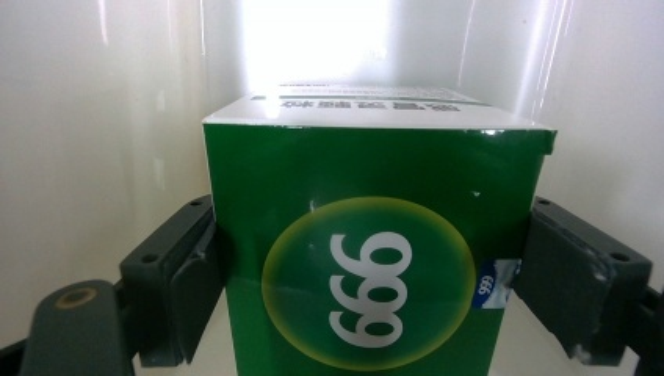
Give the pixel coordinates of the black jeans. I don't see the black jeans anywhere in the frame.
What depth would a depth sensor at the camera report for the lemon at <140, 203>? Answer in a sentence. This image doesn't seem to have a lemon in it.
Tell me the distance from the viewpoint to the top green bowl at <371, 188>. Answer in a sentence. This photo doesn't show any top green bowl.
